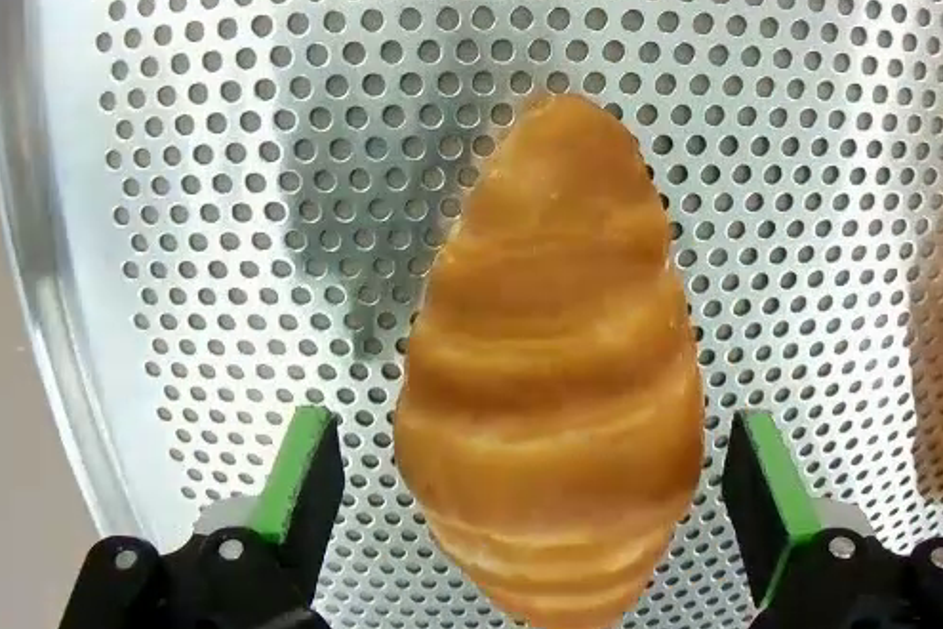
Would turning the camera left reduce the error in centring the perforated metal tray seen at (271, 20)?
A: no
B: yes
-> B
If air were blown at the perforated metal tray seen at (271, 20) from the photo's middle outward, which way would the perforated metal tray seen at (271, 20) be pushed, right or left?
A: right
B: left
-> B
